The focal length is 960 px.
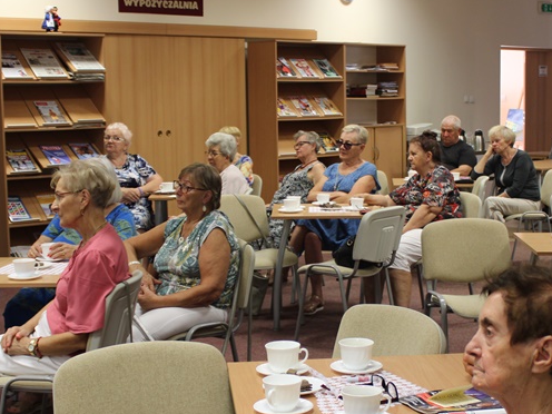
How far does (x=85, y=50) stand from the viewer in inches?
358

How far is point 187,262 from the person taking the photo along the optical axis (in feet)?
15.0

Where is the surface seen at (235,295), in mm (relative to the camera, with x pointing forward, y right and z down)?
(4587, -194, 424)

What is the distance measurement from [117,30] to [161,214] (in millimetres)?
2106

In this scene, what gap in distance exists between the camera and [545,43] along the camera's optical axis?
15236 mm

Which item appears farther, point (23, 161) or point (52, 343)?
point (23, 161)

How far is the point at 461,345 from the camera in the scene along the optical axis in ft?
20.2

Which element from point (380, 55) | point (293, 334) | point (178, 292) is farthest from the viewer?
point (380, 55)

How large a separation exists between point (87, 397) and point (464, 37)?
463 inches

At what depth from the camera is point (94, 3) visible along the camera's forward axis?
9371mm

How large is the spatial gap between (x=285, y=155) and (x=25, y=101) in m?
3.13

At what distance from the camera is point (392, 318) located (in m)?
3.39

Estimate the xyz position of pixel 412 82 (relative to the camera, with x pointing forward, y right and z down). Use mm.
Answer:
(12871, 1818, -1653)

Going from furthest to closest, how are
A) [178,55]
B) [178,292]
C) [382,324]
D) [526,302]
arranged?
[178,55] → [178,292] → [382,324] → [526,302]

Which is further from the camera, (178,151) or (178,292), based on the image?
(178,151)

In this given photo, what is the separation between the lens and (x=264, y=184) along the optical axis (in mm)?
10654

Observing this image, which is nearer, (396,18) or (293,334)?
(293,334)

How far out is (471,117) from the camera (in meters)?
13.8

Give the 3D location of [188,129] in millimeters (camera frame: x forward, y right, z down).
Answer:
(9928, -900, -796)

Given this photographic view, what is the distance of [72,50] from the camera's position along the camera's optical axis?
355 inches

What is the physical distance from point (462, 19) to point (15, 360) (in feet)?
35.5

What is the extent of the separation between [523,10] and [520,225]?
5.06 meters

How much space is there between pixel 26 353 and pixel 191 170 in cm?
120
